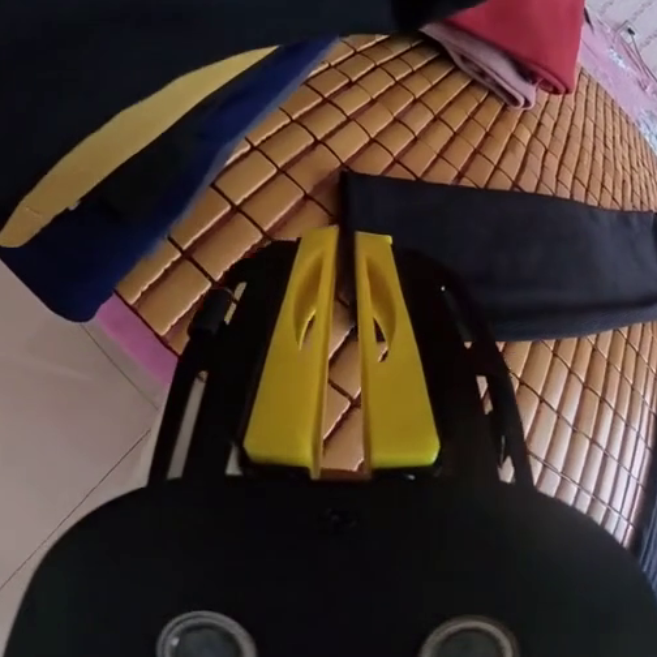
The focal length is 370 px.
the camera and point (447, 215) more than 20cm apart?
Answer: Yes.
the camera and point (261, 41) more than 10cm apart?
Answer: Yes.
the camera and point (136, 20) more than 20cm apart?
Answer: No.
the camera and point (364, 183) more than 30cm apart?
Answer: Yes.
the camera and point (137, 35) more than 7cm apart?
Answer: Yes.
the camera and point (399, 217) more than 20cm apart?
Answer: Yes.
